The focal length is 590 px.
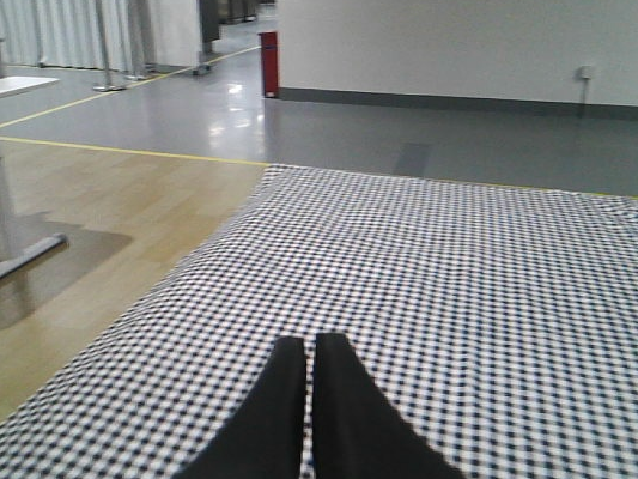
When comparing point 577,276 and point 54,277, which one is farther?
point 54,277

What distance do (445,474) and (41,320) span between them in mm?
2098

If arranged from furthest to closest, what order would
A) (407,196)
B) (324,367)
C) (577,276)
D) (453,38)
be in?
(453,38) > (407,196) > (577,276) > (324,367)

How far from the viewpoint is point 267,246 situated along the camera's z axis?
1.254m

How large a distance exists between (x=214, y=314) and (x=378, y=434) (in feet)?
3.100

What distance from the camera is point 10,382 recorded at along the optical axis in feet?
5.445

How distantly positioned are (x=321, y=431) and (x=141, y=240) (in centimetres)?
249.7

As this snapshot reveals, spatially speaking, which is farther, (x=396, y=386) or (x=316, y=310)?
(x=316, y=310)

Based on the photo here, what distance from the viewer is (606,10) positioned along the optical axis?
4198 millimetres

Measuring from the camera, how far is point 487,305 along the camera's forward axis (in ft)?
3.409

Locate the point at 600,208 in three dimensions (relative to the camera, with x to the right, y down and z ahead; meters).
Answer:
(0.685, -0.075, 1.465)

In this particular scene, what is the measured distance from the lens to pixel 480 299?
1.057 meters

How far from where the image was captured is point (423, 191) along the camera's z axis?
1.579 meters

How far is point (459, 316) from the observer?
3.290 ft

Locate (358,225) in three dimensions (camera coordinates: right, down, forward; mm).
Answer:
(90, -31, 1356)

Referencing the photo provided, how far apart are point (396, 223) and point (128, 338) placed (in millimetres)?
671

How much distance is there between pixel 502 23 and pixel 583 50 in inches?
24.19

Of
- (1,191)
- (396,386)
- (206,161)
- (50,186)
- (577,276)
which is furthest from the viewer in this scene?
(206,161)

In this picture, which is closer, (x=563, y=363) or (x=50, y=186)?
(x=563, y=363)

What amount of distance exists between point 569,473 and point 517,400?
0.418ft

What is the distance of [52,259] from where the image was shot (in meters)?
2.335

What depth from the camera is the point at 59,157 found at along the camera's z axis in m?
3.580

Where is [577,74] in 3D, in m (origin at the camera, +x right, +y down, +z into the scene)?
(1.914, -1.222, 4.432)
